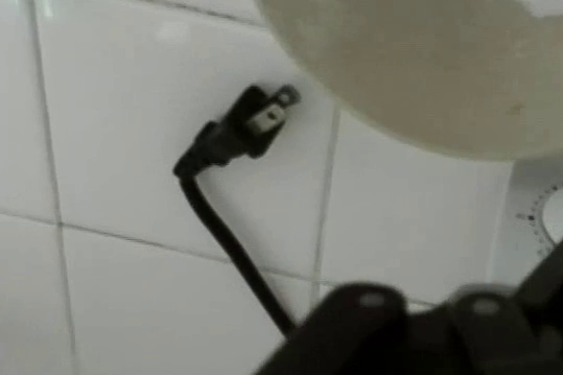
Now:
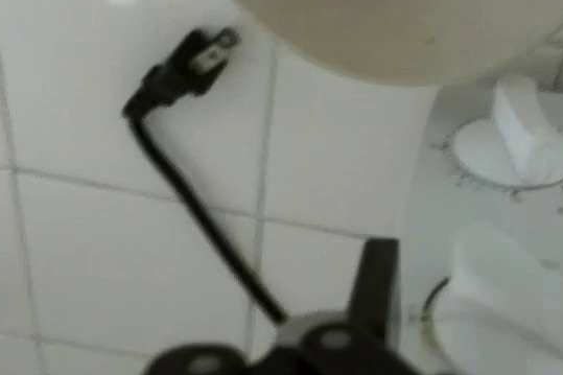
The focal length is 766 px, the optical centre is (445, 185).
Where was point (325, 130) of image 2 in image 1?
[388, 191]
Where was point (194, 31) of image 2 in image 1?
[252, 87]
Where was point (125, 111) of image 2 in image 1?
[177, 168]
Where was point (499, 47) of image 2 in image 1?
out of view
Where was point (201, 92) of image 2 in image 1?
[257, 153]
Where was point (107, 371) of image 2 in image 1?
out of view
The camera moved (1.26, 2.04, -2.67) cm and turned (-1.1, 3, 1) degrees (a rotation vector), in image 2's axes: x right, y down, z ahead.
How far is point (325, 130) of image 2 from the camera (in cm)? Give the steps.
Same point in image 1: (388, 191)
Lens distortion: small
Corrected for the turn = (388, 191) rotated by (1.1, -3, -1) degrees = (347, 178)
Disparity in y = 178 - 130 = 48 px
Pixels from centre = 178 - 185 = -7 px
Depth = (focal length * move down - pixels from centre * move ahead) / disparity = (766 * 2.04 - (-7) * (-2.67)) / 48 = (1562.64 - 18.69) / 48 = 1543.95 / 48 = 32.2 cm
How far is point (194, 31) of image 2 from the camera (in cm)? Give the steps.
Same point in image 1: (252, 87)
Lens distortion: small
Corrected for the turn = (252, 87) rotated by (1.1, -3, -1) degrees = (206, 74)
Disparity in y = 74 - 31 = 43 px
Pixels from centre = 74 - 185 = -111 px
Depth = (focal length * move down - pixels from centre * move ahead) / disparity = (766 * 2.04 - (-111) * (-2.67)) / 43 = (1562.64 - 296.37) / 43 = 1266.27 / 43 = 29.4 cm
